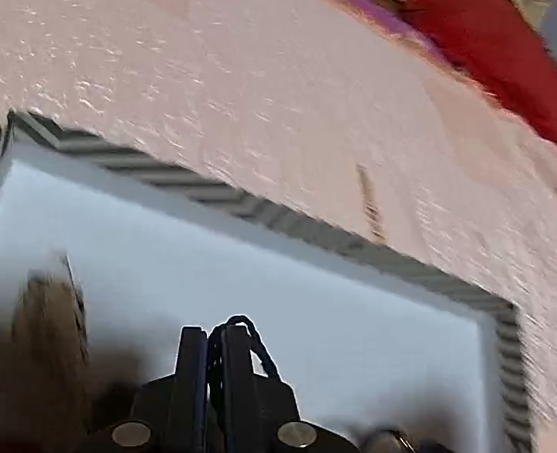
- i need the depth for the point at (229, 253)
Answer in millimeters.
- Close to 240mm.
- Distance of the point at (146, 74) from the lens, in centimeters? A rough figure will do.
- That's 28cm.
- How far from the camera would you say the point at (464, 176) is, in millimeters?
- 433mm, roughly.
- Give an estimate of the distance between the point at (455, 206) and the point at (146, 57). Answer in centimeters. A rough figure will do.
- About 28cm.
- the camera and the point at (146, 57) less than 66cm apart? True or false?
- True
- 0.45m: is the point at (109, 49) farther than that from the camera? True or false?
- False
